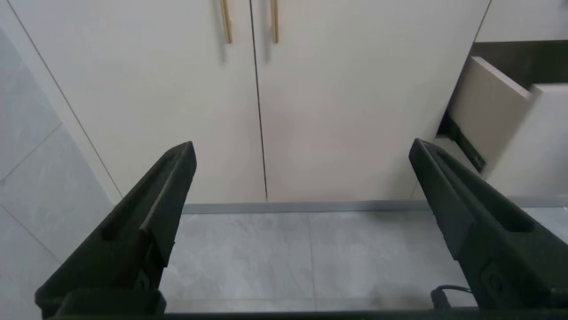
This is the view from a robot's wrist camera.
Prompt: Which is at a greater distance from the camera, the spot at pixel (443,269) or the spot at pixel (431,111)? Tell me briefly.
Response: The spot at pixel (443,269), it's more distant.

Prompt: What is the distance between the camera and the spot at pixel (277,93)? Report lengths in cm. No need to be exact. Tell me briefly.
Response: I'd estimate 62 cm.

Prompt: Quick one: the spot at pixel (297,197) or the spot at pixel (193,19), which is farther out from the camera? Tell me briefly.
Response: The spot at pixel (297,197) is farther.

Prompt: how far between the spot at pixel (431,111) and the spot at pixel (287,149)
Report lengths in cm. No need to be exact. Tell me briefly.
Response: I'd say 35 cm.

Prompt: Tell me how far it is between the spot at pixel (193,19) and the spot at pixel (265,285). Report lengths in cm. No need to be exact. Tell me briefly.
Response: 67 cm or so.

Prompt: Quick check: how far is the spot at pixel (277,93) from the spot at pixel (443,269)? Report lengths in cm. No need to be exact. Tell me briefly.
Response: roughly 68 cm

Prompt: What's the camera depth reading for the spot at pixel (287,149)? Report lengths in cm. No need to be exact. Tell me briefly.
Response: Depth: 72 cm.

